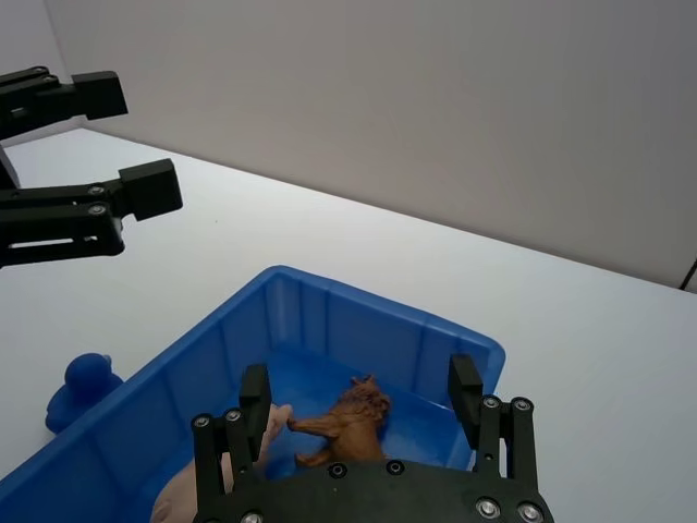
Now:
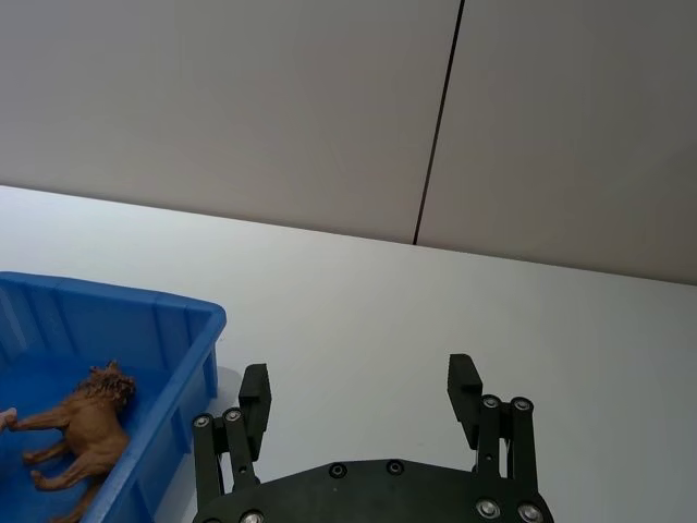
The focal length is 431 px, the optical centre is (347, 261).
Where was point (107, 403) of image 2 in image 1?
[371, 423]
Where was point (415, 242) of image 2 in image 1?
[683, 287]
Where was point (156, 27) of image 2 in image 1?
[424, 26]
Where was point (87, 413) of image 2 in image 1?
[355, 430]
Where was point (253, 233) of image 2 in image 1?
[484, 249]
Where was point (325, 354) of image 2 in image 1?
[587, 412]
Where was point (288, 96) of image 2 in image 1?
[558, 102]
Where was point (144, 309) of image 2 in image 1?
[412, 329]
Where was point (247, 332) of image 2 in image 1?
hidden
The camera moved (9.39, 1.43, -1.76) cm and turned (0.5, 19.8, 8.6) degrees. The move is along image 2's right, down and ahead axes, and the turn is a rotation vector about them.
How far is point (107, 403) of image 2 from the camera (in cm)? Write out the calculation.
In image 1: (371, 423)
Lens distortion: small
With the camera's turn undone = (371, 423) rotated by (-0.5, -19.8, -8.6) degrees = (245, 438)
Parallax in x = 245 - 107 = 138 px
Pixels from centre = 245 - 347 = -102 px
Depth = (focal length * move right - pixels from centre * move ahead) / parallax = (431 * 9.39 - (-102) * (-1.76)) / 138 = (4047.09 - 179.52) / 138 = 3867.57 / 138 = 28.0 cm
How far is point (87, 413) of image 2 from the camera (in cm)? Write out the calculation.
In image 1: (355, 430)
Lens distortion: small
With the camera's turn undone = (355, 430) rotated by (-0.5, -19.8, -8.6) degrees = (229, 450)
Parallax in x = 229 - 87 = 142 px
Pixels from centre = 229 - 347 = -118 px
Depth = (focal length * move right - pixels from centre * move ahead) / parallax = (431 * 9.39 - (-118) * (-1.76)) / 142 = (4047.09 - 207.68) / 142 = 3839.41 / 142 = 27.0 cm
